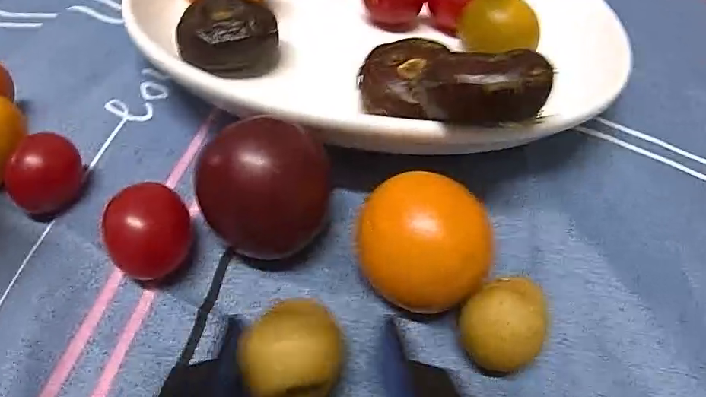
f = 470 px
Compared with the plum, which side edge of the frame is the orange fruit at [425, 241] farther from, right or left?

Left

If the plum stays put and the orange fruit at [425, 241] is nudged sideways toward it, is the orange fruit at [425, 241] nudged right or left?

Left

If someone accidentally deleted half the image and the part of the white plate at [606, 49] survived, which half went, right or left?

Left

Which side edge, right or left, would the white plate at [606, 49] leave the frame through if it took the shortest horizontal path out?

Right

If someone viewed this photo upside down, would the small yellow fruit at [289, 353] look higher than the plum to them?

Yes

